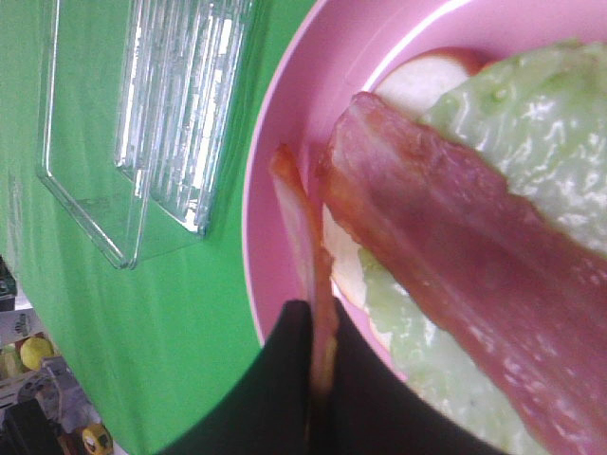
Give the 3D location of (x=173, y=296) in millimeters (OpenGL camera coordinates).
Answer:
(-82, -53, -298)

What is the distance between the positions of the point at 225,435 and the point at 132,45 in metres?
0.29

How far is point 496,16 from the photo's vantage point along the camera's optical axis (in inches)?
5.44

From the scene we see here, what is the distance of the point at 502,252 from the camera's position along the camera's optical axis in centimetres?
12.2

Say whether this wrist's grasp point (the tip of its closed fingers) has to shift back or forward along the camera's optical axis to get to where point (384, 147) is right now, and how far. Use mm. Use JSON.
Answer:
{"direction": "forward", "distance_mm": 24}

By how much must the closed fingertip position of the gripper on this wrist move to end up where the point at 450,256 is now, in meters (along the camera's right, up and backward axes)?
(0.040, 0.019, -0.010)

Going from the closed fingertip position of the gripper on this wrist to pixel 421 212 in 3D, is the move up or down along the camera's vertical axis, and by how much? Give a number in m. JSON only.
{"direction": "up", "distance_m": 0.031}

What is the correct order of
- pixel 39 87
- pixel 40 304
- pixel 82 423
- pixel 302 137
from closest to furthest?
1. pixel 302 137
2. pixel 39 87
3. pixel 40 304
4. pixel 82 423

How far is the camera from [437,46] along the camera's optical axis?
15.1 centimetres

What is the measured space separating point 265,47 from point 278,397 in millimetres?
178

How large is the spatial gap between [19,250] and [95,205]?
0.928 feet

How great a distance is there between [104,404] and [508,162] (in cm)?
37.4

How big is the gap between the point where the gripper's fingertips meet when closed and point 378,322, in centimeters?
4.1

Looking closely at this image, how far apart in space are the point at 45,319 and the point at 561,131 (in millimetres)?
482

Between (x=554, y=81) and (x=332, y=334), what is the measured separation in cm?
8.2

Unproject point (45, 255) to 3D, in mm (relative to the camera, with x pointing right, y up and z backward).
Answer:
(-240, -41, -445)

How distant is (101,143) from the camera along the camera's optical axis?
34.3 cm

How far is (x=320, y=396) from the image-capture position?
3.22 inches

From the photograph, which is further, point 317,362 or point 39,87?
point 39,87

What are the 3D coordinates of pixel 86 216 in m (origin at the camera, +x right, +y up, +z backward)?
(-0.122, -0.003, -0.270)

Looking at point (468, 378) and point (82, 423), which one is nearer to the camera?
point (468, 378)

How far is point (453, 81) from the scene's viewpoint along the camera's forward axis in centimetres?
13.5

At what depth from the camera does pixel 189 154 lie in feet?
0.87

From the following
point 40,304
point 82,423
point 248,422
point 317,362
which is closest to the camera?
point 248,422

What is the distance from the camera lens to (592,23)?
4.80 inches

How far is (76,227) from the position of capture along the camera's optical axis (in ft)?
1.27
